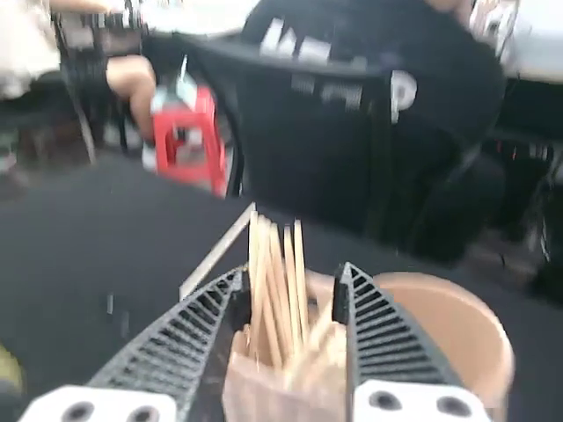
When the paper cup at (445,327) and the surface at (85,199) are compared by distance to the camera, the closer is the paper cup at (445,327).
The camera is separated from the surface at (363,345) by 0.091 meters.
distance from the paper cup at (445,327) to the surface at (363,345) is roughly 0.145 meters
The surface at (62,224) has a depth from the camera of 0.530 meters.
